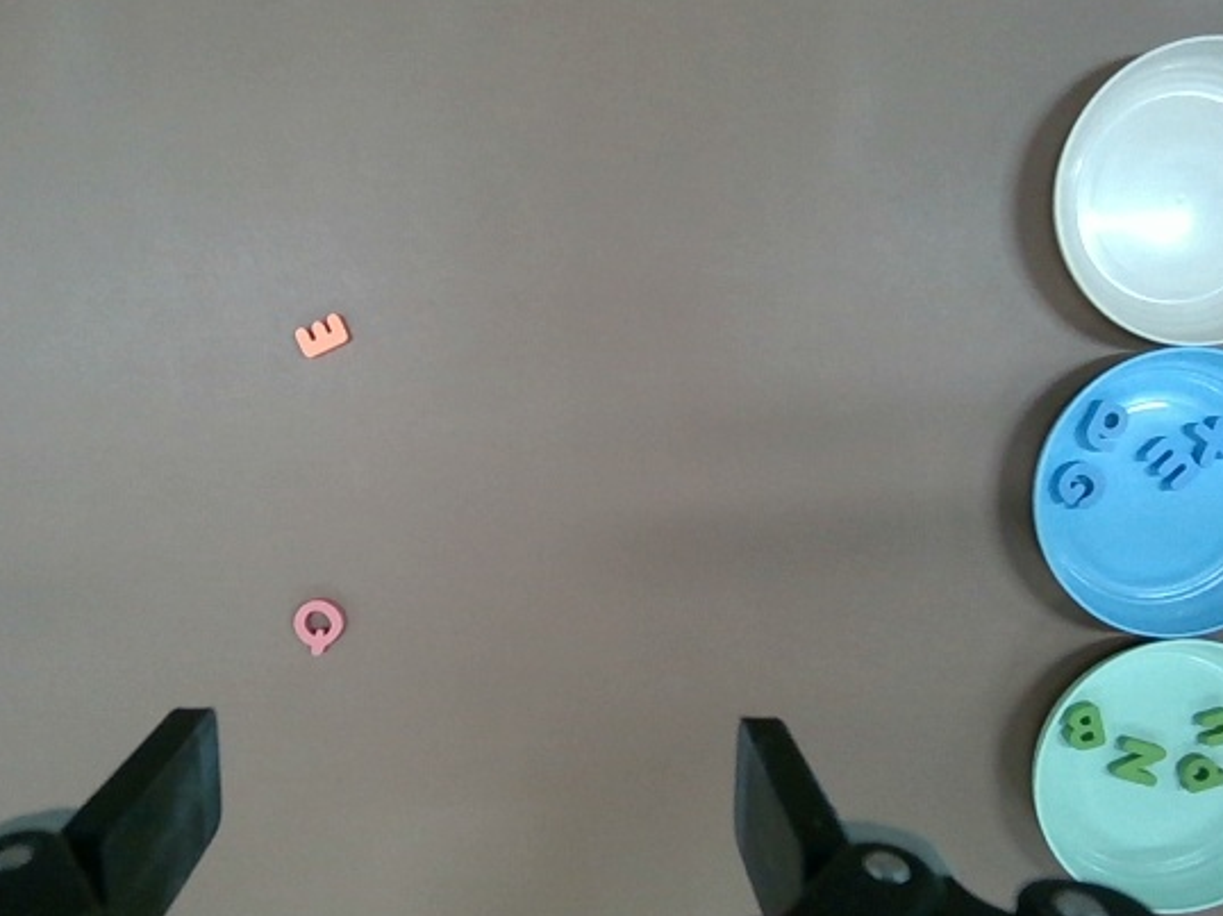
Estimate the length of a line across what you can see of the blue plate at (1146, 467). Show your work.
Actual size ≈ 19.0 cm
Edge pixels: (1143, 355), (1143, 633)
Size in the image = 633 − 355 = 278 px
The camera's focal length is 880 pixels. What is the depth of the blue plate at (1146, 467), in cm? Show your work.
Depth = focal length × actual size ÷ size in the image = 880 × 19.0 ÷ 278 = 60.1 cm
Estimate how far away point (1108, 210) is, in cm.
58.7
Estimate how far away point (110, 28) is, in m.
0.570
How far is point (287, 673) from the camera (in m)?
0.613
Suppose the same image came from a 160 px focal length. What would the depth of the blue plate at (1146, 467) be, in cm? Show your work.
Depth = focal length × actual size ÷ size in the image = 160 × 19.0 ÷ 278 = 10.9 cm
